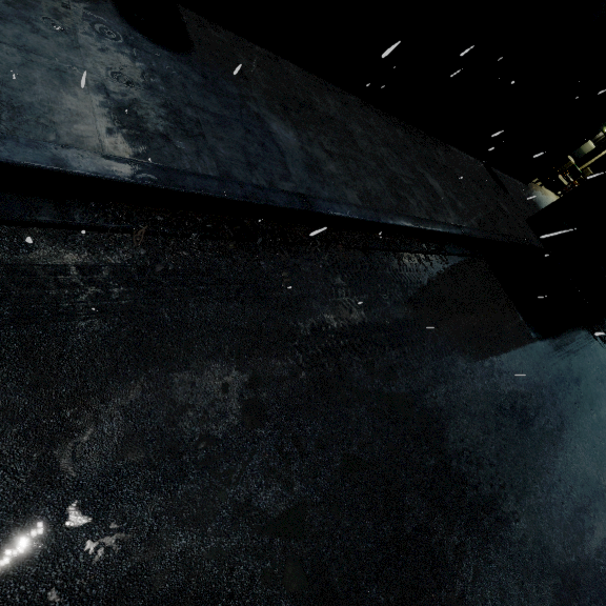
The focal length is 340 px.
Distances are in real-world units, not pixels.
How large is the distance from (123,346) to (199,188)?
6.30ft

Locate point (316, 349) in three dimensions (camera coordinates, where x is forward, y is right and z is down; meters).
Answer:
(3.90, 0.15, 0.54)

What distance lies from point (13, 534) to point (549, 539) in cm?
598

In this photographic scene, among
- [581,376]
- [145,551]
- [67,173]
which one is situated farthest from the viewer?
[581,376]

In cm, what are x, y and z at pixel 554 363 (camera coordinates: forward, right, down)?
(800, 593, 142)

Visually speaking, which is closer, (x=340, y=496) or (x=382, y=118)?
(x=340, y=496)

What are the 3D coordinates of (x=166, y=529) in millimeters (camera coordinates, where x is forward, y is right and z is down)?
(2294, -931, 1550)

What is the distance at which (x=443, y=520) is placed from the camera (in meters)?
3.72

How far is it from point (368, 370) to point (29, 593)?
135 inches

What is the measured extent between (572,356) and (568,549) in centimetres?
585

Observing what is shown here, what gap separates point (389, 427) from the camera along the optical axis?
395 cm

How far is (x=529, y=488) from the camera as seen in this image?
493cm

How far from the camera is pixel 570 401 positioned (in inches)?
291

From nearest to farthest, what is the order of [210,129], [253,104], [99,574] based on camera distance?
1. [99,574]
2. [210,129]
3. [253,104]

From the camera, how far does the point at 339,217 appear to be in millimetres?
5203

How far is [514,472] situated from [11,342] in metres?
6.12

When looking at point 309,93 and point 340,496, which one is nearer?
point 340,496

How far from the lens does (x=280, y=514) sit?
277 cm

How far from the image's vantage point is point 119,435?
7.90 ft

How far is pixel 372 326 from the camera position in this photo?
473 cm

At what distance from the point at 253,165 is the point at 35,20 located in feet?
8.83

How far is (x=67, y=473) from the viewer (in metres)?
2.15

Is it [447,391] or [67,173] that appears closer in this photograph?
[67,173]
